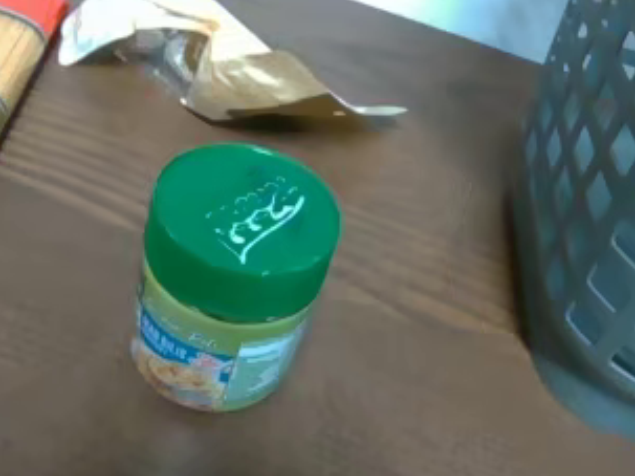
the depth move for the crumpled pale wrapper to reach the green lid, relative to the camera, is closer
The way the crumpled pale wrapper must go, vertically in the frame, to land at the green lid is down.
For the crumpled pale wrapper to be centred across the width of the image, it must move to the right.
